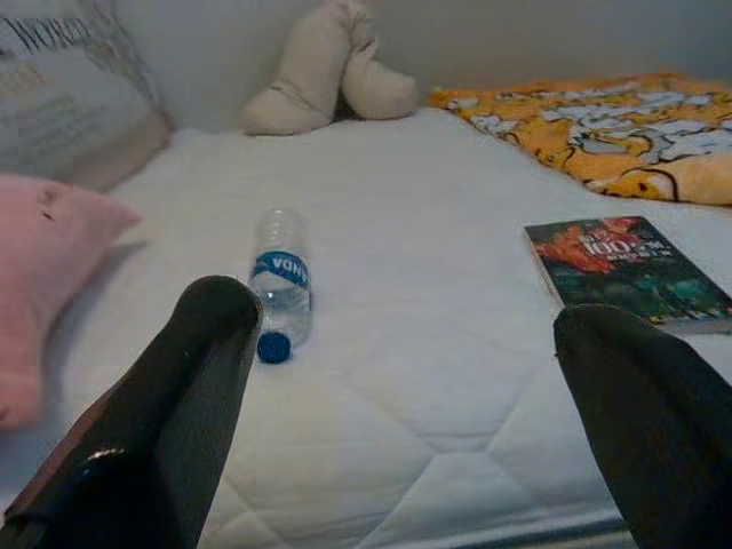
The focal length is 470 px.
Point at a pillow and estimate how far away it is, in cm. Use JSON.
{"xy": [60, 228], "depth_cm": 47.2}
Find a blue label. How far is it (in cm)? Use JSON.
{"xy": [280, 263], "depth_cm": 46.0}
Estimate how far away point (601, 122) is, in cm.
98.2
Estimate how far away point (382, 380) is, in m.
0.384
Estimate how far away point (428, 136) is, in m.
1.047
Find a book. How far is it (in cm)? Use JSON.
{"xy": [615, 262], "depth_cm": 48.2}
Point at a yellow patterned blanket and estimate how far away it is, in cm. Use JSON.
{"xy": [649, 136], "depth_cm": 82.8}
